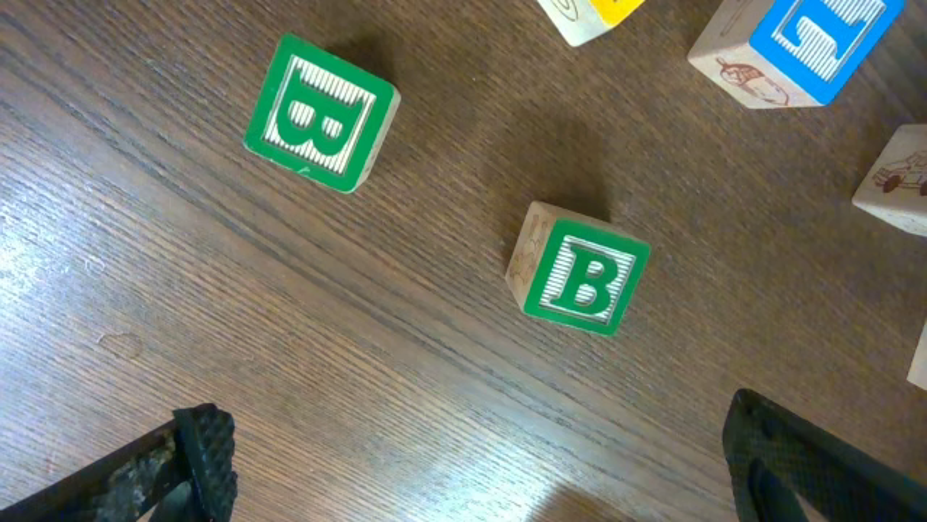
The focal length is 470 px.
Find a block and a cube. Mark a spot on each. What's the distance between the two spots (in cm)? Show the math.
Block: at (326, 103), depth ≈ 11.7 cm
Cube: at (779, 50), depth ≈ 12.1 cm
Gap in the image plane ≈ 11.8 cm
Depth gap = 12.1 − 11.7 = 0.4 cm
Total distance = √(gap in the image plane² + depth gap²) = √(11.8² + 0.4²) = 11.8 cm
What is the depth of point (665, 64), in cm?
14.9
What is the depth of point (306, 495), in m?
0.18
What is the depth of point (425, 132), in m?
0.15
